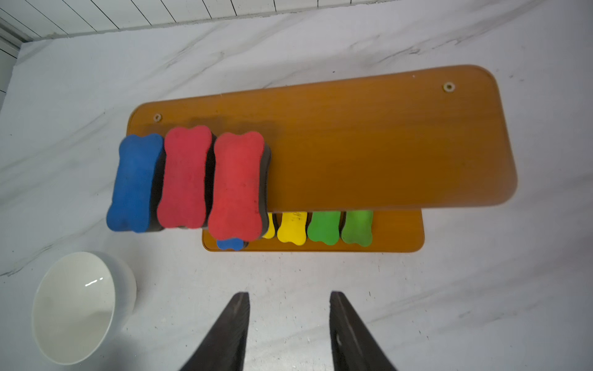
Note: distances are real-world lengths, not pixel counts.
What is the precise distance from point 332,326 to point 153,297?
1.037 feet

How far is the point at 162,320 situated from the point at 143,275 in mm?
70

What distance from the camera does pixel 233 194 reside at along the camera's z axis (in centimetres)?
14.4

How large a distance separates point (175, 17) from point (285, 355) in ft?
1.92

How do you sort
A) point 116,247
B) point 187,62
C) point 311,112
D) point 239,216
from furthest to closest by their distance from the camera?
point 187,62, point 116,247, point 311,112, point 239,216

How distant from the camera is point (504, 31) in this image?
305mm

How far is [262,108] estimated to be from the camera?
0.17m

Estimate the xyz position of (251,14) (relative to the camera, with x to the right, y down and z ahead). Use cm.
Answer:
(-7.1, -30.5, 39.7)

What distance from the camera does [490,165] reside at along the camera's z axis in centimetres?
14.1

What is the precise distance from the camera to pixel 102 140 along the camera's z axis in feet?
1.23

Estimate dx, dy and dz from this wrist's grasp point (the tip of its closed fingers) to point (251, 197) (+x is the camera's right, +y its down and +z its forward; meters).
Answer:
(-0.026, -0.043, 0.046)

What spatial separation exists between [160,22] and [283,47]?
0.28 meters

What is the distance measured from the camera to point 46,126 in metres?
0.40

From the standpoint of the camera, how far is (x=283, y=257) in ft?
0.94

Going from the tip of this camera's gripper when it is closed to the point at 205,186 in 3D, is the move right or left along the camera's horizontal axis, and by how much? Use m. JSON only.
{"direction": "left", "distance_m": 0.060}

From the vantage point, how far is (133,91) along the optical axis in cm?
38.7

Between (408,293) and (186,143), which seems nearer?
(186,143)

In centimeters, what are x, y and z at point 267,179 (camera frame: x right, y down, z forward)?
(-1.7, -0.4, 15.8)

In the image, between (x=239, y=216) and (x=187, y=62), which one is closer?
(x=239, y=216)

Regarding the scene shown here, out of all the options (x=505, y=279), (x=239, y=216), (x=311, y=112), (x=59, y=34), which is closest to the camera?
(x=239, y=216)

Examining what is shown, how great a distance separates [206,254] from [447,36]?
0.48m

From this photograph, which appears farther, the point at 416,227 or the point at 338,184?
the point at 416,227

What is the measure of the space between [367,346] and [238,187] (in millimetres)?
110

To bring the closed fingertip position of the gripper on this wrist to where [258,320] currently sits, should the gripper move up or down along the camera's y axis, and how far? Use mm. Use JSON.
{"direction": "down", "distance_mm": 117}

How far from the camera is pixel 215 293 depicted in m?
0.29

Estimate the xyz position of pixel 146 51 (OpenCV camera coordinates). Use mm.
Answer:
(-275, -243, 402)

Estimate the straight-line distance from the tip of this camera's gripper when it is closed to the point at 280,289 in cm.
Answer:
20.2
